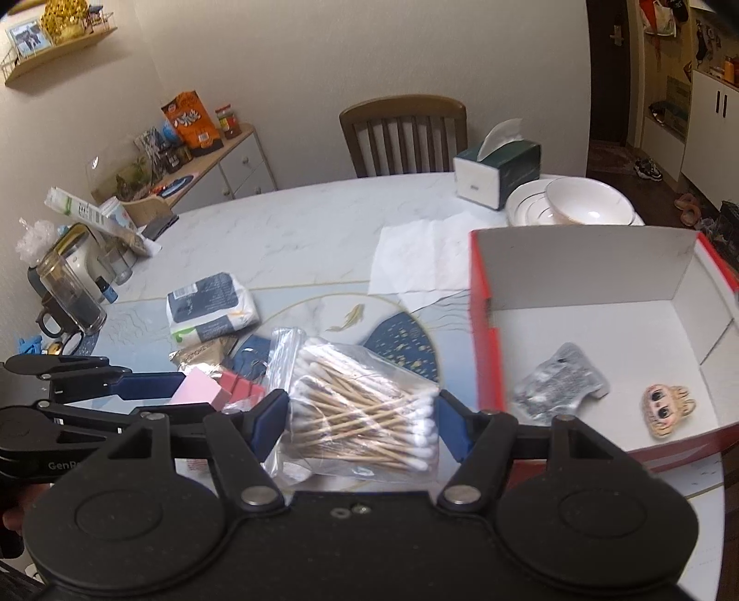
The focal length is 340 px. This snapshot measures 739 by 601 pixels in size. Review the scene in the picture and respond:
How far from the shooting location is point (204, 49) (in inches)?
35.95

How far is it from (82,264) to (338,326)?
590 millimetres

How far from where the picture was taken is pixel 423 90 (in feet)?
3.258

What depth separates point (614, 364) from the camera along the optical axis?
27.8 centimetres

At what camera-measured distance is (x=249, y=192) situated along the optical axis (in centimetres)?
117.7

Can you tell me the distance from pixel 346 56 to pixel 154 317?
1032 mm

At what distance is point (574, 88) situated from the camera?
83.9cm

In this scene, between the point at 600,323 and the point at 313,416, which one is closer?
the point at 313,416

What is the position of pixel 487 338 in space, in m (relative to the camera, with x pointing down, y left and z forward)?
(0.016, -0.088, 0.231)

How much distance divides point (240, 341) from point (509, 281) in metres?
0.324

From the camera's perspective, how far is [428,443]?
0.416 ft

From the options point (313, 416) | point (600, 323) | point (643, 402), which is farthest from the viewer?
point (600, 323)

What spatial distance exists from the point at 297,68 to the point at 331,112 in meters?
0.216

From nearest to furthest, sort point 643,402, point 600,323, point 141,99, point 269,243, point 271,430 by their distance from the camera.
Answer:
point 271,430 < point 643,402 < point 600,323 < point 269,243 < point 141,99

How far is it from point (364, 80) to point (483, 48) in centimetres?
43.3

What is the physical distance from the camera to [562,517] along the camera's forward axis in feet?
0.147

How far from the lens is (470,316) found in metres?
0.358

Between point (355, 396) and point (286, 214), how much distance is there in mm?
547

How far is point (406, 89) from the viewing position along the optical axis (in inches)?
39.38

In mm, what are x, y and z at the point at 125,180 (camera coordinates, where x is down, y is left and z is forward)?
(-435, 758, 849)

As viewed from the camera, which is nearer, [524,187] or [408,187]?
[524,187]

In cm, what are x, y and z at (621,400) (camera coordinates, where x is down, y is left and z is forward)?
(8.1, -24.7, 25.2)

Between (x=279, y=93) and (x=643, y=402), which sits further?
(x=279, y=93)
